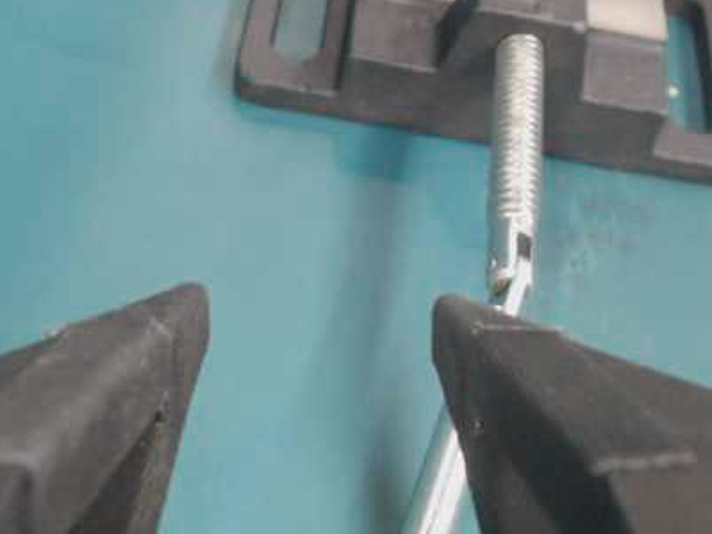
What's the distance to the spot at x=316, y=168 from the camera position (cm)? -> approx. 33.3cm
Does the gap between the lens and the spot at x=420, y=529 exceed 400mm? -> no
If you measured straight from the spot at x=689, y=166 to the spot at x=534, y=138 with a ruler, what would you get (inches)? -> approx. 3.1in
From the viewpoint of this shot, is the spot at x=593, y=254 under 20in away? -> yes
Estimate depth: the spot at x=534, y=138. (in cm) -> approx. 29.6cm
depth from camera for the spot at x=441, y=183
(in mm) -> approx. 338mm
